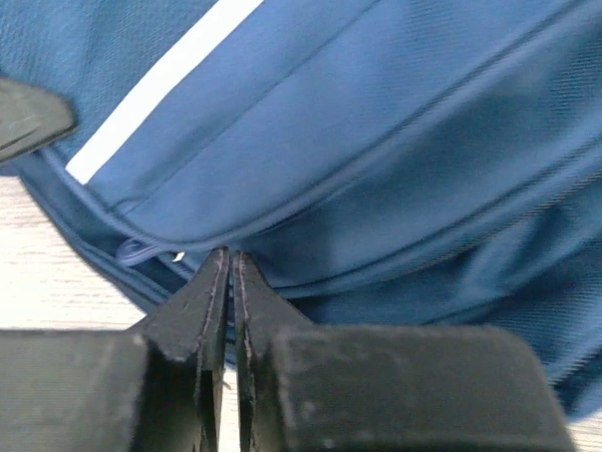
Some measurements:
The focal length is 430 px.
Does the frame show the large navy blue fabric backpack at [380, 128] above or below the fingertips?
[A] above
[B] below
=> A
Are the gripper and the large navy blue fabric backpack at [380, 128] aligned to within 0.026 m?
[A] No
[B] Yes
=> A
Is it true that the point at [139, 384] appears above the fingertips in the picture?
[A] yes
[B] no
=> B
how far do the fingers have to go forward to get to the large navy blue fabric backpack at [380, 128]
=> 0.013 m
